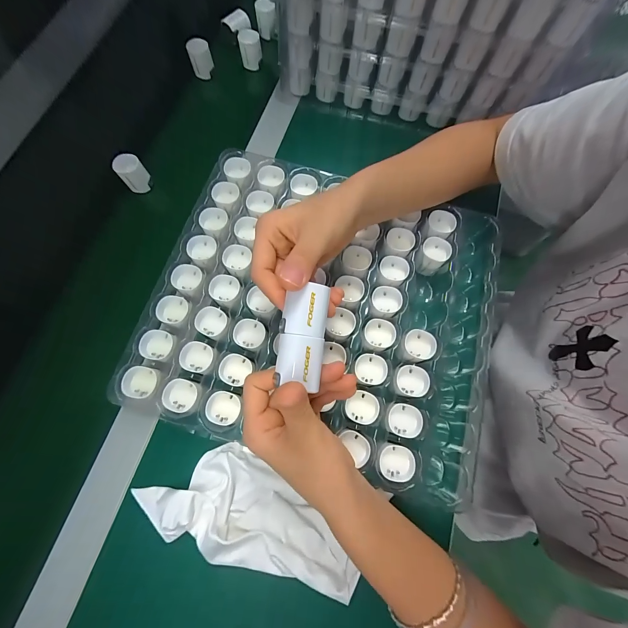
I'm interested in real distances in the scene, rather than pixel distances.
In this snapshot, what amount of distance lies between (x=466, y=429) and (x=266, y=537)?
0.20 metres

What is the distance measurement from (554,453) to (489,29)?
40.5cm

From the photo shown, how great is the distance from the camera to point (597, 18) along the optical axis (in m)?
0.27

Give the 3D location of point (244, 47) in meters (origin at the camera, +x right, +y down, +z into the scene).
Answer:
(-0.100, -0.386, 0.414)

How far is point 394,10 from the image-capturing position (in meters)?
0.29

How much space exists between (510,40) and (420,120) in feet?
0.36

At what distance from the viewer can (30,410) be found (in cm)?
54.3

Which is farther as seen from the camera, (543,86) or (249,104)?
(249,104)

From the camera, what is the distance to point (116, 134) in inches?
23.10

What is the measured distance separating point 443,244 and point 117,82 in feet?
1.99

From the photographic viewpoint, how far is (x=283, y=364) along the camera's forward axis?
18.5 centimetres

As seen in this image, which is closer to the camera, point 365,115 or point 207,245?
point 207,245

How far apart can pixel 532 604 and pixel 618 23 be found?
145.8cm

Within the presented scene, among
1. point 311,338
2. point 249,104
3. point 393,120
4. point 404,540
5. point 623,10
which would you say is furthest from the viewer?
point 249,104

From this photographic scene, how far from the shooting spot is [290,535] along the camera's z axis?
0.831ft

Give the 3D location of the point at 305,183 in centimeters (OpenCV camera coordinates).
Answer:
(-1.0, -15.4, 33.6)

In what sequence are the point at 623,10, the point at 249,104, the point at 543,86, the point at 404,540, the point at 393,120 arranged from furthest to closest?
the point at 249,104
the point at 393,120
the point at 543,86
the point at 623,10
the point at 404,540

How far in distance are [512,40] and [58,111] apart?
0.76 meters

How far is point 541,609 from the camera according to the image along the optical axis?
0.92 meters

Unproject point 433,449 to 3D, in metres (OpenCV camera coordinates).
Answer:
(0.120, 0.136, 0.286)

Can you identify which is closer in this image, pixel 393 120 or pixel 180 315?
pixel 180 315

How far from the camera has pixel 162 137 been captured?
58.1 cm

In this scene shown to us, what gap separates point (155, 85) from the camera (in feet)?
1.58
